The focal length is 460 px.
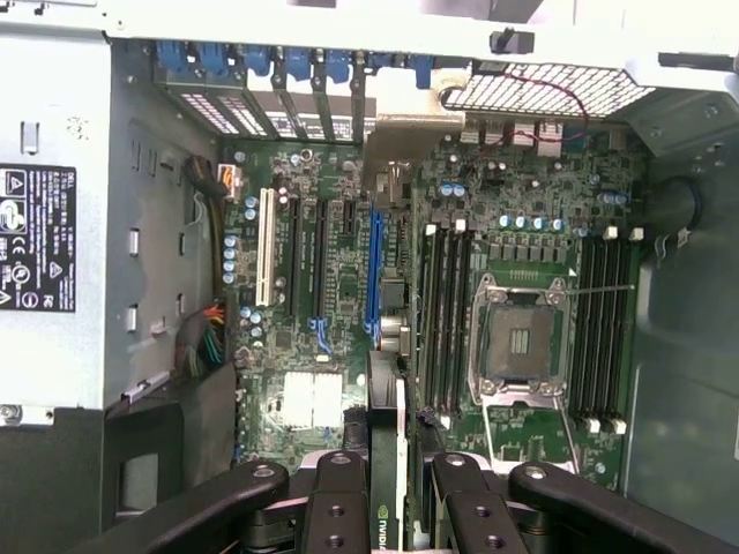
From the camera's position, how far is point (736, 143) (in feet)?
0.829

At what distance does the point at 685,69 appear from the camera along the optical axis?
0.211 meters

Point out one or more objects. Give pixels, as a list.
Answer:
- gpu (390, 513)

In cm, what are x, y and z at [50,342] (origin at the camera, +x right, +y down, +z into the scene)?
(-14.2, 2.7, 20.1)

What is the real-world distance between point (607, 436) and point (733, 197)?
19.8cm

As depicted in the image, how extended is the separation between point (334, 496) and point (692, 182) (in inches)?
12.65

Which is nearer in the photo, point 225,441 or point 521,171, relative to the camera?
point 225,441

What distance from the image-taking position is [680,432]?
0.300 m

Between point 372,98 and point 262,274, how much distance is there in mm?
151

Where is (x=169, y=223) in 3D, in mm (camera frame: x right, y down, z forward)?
(-118, -35, 267)

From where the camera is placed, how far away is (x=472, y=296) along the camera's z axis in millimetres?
350

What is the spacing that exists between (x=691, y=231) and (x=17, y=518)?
0.413 meters

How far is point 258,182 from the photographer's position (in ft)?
1.123

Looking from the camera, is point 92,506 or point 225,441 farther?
point 225,441

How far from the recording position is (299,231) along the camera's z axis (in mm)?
343

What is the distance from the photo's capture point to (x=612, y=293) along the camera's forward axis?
1.146ft

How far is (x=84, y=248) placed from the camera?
7.85 inches

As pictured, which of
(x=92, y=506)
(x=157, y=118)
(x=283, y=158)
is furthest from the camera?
(x=283, y=158)
